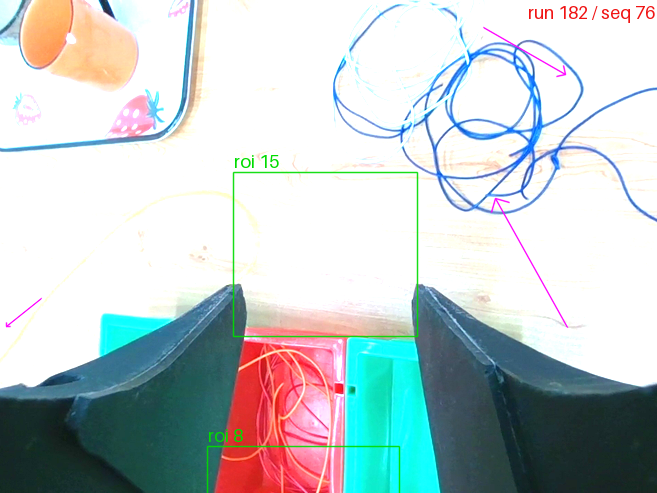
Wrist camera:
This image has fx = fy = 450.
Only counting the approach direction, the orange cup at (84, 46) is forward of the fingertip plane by 0.362 m.
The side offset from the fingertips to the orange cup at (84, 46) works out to 0.250 m to the left.
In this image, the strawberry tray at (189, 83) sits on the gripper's left.
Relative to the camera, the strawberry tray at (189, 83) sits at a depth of 0.466 m.
